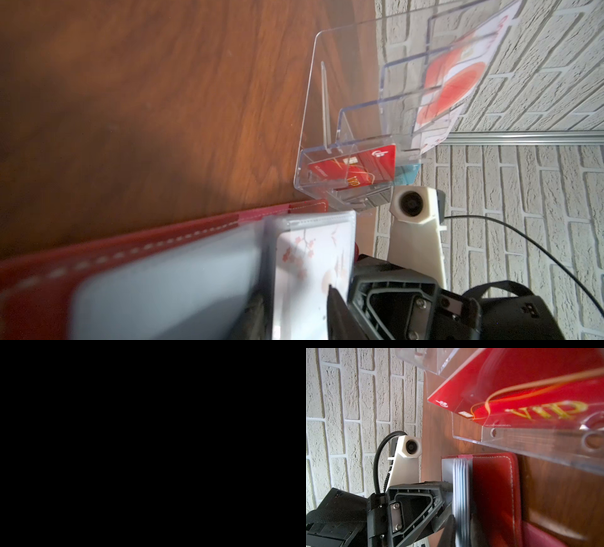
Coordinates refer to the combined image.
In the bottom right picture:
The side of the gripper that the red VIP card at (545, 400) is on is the right.
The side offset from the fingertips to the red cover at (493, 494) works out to 23 mm to the right.
